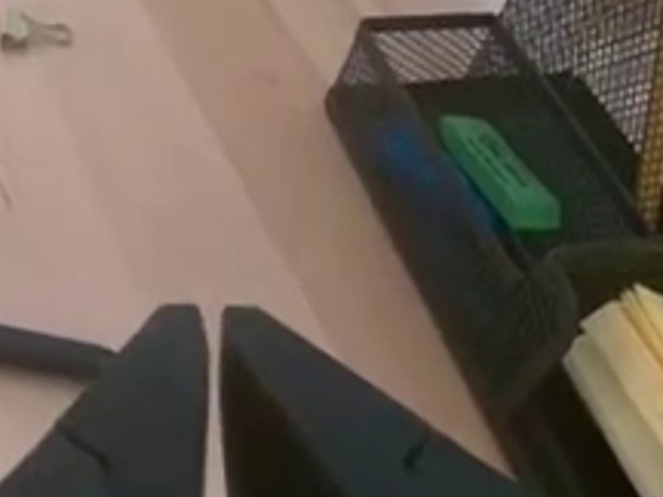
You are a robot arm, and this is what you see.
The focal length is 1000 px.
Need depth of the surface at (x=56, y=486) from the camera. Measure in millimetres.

64 millimetres

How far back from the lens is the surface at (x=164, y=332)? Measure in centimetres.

10 centimetres

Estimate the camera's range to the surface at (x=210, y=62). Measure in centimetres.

34 centimetres

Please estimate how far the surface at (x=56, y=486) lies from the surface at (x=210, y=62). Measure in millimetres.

292 millimetres

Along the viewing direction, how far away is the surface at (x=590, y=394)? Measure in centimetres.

28 centimetres

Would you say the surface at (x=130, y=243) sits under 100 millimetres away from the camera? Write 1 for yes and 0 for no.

0

